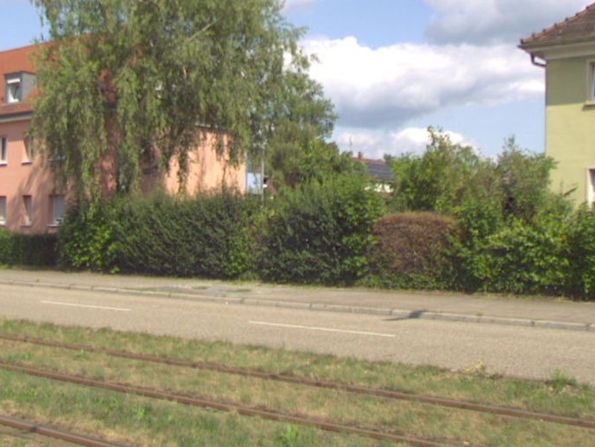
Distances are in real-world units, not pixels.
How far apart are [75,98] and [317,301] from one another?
10.8 meters

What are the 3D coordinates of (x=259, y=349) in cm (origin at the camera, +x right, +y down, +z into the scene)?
(-60, 183, 1306)

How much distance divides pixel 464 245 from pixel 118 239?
476 inches

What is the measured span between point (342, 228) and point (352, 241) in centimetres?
45

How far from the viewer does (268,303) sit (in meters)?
23.2

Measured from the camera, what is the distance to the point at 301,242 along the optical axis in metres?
24.4

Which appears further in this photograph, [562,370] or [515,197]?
[515,197]

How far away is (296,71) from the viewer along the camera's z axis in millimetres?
33364

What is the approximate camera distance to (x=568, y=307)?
20.2 meters

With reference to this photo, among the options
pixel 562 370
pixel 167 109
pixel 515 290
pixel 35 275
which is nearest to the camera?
pixel 562 370

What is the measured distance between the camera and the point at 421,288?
2236 cm

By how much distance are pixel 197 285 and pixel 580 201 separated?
37.0ft

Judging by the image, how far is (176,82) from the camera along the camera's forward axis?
29.1 metres

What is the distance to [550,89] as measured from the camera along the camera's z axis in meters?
24.7

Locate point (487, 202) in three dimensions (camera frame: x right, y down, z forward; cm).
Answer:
(543, -61, 2571)

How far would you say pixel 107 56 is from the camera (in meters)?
28.6

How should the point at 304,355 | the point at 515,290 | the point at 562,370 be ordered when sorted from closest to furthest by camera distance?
the point at 562,370 < the point at 304,355 < the point at 515,290

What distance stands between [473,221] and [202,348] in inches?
534

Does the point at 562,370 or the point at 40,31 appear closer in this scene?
the point at 562,370

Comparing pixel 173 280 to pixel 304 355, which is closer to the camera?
pixel 304 355

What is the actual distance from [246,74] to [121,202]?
6.48 meters

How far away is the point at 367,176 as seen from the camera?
89.3 ft

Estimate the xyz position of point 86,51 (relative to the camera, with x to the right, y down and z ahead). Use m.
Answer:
(-7.04, -5.58, 28.48)
